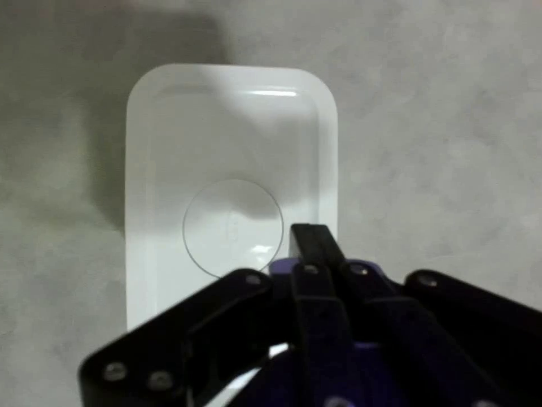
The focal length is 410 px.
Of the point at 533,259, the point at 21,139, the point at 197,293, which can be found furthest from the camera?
the point at 533,259

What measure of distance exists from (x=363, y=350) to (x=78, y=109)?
1.057 feet

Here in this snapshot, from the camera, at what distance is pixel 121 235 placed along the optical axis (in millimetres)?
350

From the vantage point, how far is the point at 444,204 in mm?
413

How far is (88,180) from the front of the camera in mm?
342

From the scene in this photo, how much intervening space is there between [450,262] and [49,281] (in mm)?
370

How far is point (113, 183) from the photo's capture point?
34.6 centimetres

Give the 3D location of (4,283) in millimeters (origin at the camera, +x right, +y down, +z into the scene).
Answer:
(-224, 67, 331)

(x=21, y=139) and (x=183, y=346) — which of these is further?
(x=21, y=139)

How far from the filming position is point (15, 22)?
12.72 inches

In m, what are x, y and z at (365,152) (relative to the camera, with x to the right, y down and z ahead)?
(0.087, -0.047, 0.393)

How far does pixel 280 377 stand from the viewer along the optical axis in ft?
0.28

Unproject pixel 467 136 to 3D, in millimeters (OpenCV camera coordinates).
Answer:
(187, -64, 414)

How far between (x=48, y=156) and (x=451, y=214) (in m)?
0.37

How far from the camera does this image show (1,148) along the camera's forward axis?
1.069 ft

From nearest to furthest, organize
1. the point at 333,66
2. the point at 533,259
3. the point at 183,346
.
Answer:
the point at 183,346 < the point at 333,66 < the point at 533,259

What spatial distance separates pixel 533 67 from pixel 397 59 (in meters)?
0.14

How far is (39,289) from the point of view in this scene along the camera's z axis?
338 mm

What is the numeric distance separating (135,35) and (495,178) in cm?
36.2

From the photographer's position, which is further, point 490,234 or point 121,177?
point 490,234

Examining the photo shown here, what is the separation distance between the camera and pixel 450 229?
41.5 centimetres

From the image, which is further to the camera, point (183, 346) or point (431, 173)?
point (431, 173)

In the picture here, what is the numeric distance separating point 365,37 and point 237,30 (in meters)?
0.12
